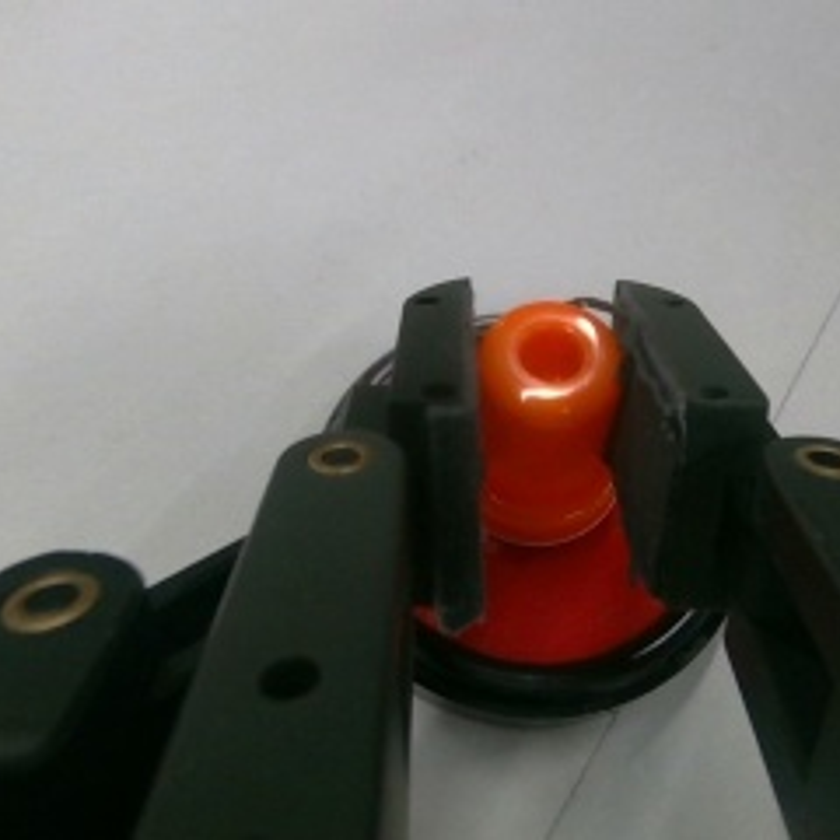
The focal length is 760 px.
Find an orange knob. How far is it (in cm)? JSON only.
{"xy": [547, 348], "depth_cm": 9.9}
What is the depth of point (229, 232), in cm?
15.8
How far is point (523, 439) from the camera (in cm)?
9.8
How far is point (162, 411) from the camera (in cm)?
13.5
